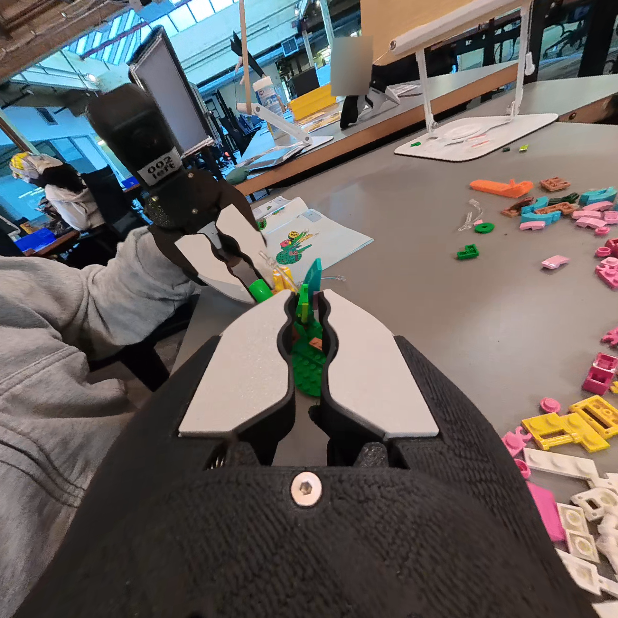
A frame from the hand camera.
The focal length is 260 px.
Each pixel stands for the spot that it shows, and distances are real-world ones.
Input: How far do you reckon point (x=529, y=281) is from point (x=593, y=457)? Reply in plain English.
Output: The distance from point (x=529, y=281) to point (x=593, y=457) is 12.5 cm.
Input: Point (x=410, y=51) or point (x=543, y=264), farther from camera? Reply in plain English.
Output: Of the pair point (x=410, y=51) and point (x=543, y=264), the one farther out is point (x=410, y=51).
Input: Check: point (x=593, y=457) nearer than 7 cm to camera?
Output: no
